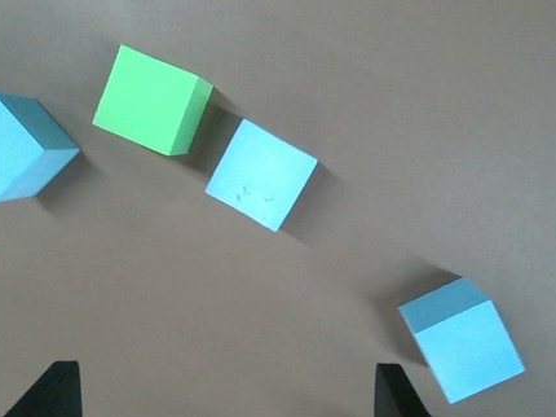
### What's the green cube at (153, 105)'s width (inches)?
Best guess: 2.9 in.

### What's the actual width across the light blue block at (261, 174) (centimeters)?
Best guess: 6.0 cm.

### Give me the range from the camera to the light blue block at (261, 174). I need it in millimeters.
I'd estimate 357 mm.

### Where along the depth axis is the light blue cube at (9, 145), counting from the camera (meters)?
Estimated at 0.369 m.

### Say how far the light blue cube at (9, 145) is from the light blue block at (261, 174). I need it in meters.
My estimate is 0.188 m.

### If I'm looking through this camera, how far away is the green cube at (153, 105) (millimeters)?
Roughly 355 mm from the viewpoint.

